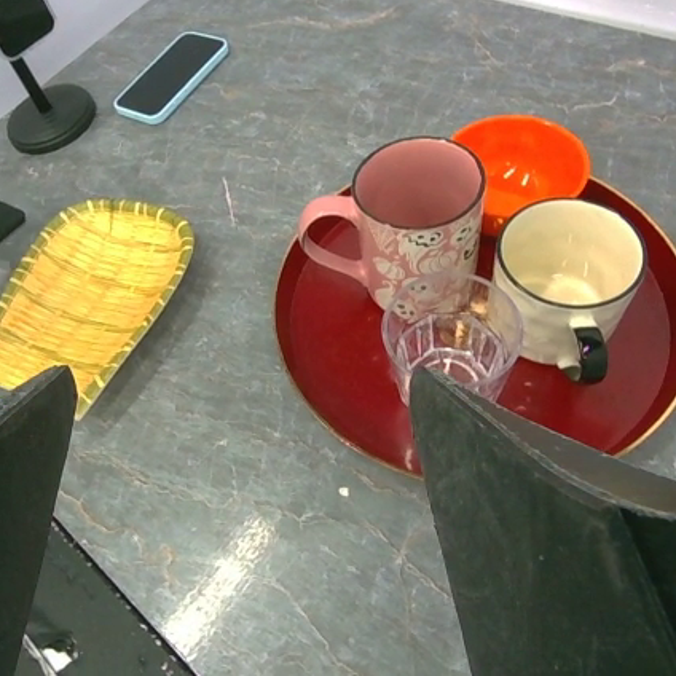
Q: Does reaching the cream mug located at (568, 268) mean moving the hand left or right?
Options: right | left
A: right
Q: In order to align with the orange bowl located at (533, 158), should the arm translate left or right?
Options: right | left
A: right
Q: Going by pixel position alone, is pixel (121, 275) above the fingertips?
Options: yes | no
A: yes
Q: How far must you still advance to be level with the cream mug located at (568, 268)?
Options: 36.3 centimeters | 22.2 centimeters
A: 22.2 centimeters
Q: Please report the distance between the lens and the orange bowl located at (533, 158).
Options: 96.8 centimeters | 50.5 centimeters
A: 50.5 centimeters
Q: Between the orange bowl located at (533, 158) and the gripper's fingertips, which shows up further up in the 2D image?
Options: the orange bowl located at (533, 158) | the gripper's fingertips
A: the orange bowl located at (533, 158)
